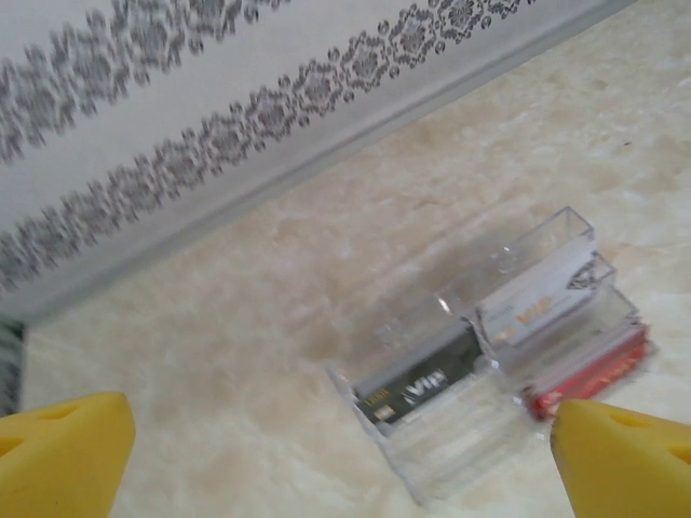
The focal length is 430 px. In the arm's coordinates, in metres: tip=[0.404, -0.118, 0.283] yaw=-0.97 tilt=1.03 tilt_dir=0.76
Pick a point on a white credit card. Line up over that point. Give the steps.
White credit card: at (547, 290)
Spot straight below the gripper: (432, 492)
Error right in the picture ≈ 0.092 m
Error up in the picture ≈ 0.110 m
Picture right, in the arm's axes = (cos(yaw), sin(yaw)) = (cos(-0.97), sin(-0.97)) = (0.565, -0.825)
Picture up, in the arm's axes = (-sin(yaw), cos(yaw)) = (0.825, 0.565)
Move = error right * picture right + error up * picture up = 0.092 * (0.565, -0.825) + 0.110 * (0.825, 0.565) = (0.143, -0.014) m
New position = tip + move = (0.404, -0.118) + (0.143, -0.014) = (0.547, -0.132) m
Length of the move = sqrt(0.143^2 + (-0.014)^2) = 0.144 m
Already lined up (within 0.02 m)? 0.144 >= 0.02, so no
